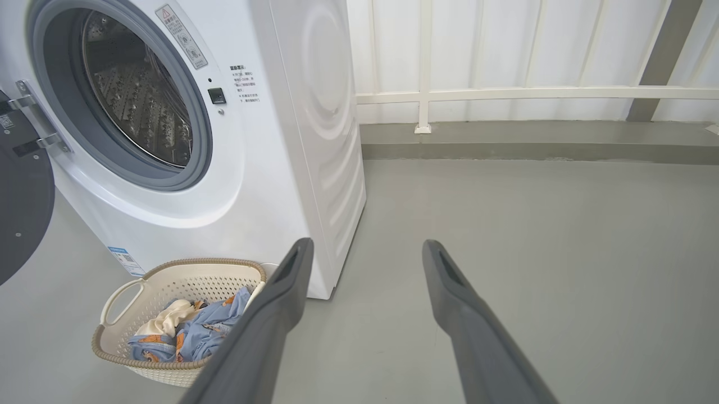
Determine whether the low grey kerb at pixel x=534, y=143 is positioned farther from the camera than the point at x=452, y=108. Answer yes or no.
No.
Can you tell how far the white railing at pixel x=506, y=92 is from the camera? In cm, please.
105.0 cm.
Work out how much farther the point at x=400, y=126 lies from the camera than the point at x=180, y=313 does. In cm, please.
75.7 cm.
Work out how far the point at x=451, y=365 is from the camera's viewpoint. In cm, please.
47.7 cm.
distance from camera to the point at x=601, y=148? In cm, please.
97.8 cm.
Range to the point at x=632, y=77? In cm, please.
91.8 cm.
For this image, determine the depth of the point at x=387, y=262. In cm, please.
71.1 cm.
